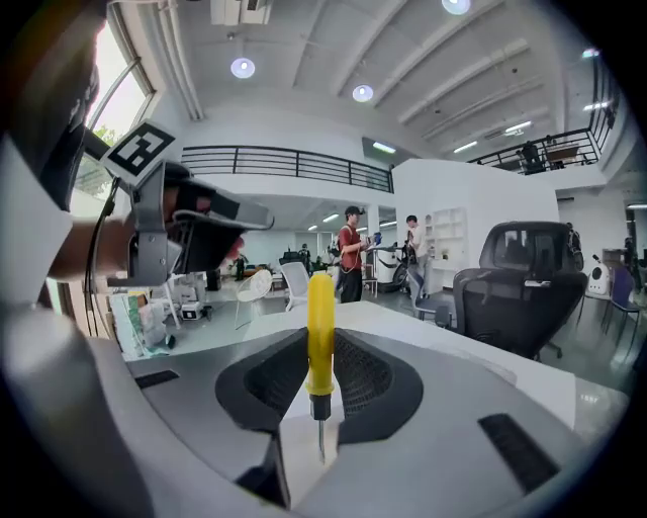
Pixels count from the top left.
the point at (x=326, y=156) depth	370 cm
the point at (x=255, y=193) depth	305 cm
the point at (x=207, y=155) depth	274 cm
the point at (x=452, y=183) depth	257 cm
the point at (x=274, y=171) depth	335 cm
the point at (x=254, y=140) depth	309 cm
